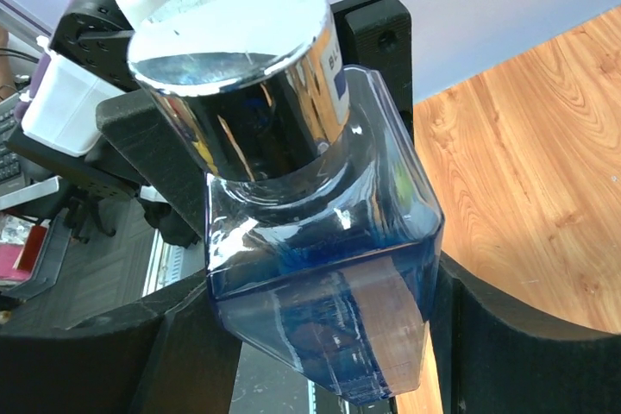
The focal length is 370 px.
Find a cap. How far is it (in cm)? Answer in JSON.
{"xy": [235, 62], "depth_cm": 6.1}
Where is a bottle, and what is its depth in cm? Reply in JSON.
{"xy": [326, 219], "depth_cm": 8.4}
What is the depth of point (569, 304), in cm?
44.6
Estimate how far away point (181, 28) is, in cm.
6.7
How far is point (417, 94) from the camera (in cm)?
73.1
